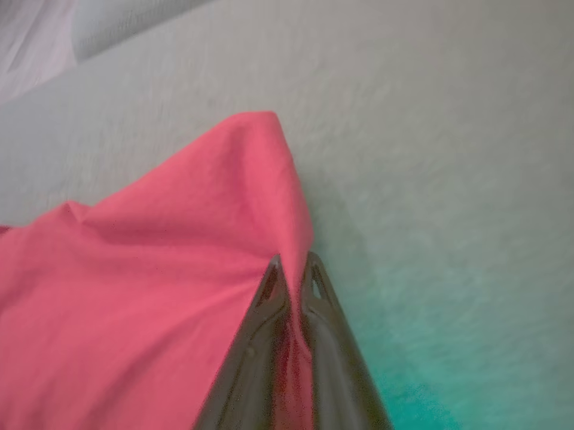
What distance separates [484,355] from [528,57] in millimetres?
144

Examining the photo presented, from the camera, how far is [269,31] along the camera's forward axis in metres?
0.21

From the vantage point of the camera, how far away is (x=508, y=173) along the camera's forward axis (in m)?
0.12

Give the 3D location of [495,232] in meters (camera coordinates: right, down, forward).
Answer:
(0.081, 0.007, 0.112)

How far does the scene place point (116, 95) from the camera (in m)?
0.23

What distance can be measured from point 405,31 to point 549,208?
4.89 inches

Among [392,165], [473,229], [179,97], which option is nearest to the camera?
[473,229]

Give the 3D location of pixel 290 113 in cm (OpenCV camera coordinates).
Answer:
(0.2, -5.5, 16.6)

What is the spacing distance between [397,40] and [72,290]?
220mm

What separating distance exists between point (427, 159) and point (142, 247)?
137 millimetres

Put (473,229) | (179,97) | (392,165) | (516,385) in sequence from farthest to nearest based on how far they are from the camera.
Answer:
(179,97) > (392,165) > (473,229) > (516,385)

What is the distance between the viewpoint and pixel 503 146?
0.13 metres

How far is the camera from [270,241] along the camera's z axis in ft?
0.38

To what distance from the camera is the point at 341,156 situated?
5.69 inches

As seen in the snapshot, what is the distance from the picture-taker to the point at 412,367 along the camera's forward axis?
100mm

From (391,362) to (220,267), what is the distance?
77 millimetres

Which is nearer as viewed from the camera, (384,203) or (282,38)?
(384,203)

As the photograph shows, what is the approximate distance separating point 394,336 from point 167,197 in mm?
106

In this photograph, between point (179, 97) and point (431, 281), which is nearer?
point (431, 281)

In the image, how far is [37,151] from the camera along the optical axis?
0.738 ft

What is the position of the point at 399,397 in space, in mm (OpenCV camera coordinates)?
(39, 64, 97)

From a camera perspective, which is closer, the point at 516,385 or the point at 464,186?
the point at 516,385

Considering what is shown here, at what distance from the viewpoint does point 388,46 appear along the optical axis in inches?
6.71
